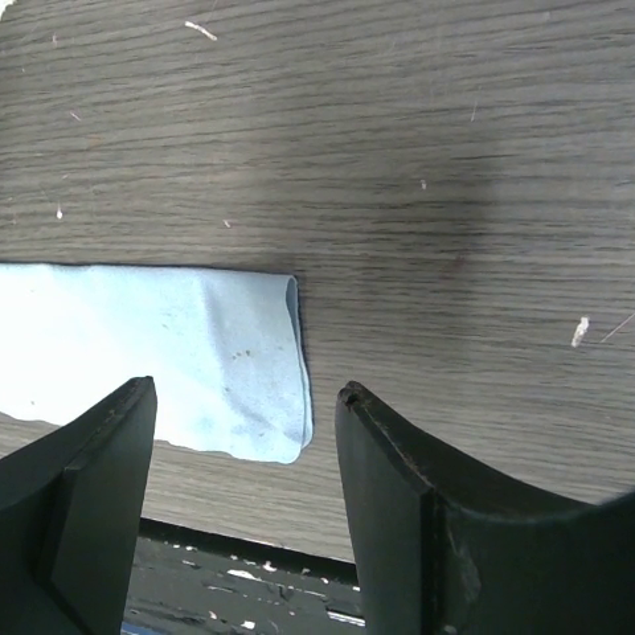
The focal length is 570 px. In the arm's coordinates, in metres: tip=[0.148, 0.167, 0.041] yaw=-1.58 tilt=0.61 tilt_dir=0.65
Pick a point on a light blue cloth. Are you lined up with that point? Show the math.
Light blue cloth: at (74, 330)
Where the gripper would land, going straight down: (282, 346)
Offset right in the picture ~ -0.080 m
Offset up in the picture ~ -0.008 m, ignoring height (the point only appears above the landing spot because of the viewpoint)
Picture right, in the arm's axes = (cos(yaw), sin(yaw)) = (cos(-1.58), sin(-1.58)) = (-0.009, -1.000)
Picture up, in the arm's axes = (-sin(yaw), cos(yaw)) = (1.000, -0.009)
Move = offset right * picture right + offset up * picture up = -0.080 * (-0.009, -1.000) + (-0.008) * (1.000, -0.009) = (-0.007, 0.080) m
Target = tip + move = (0.148, 0.167) + (-0.007, 0.080) = (0.141, 0.247) m
Distance to move = sqrt((-0.007)**2 + 0.080**2) = 0.080 m
Lined up (within 0.02 m)? 0.080 >= 0.02, so no
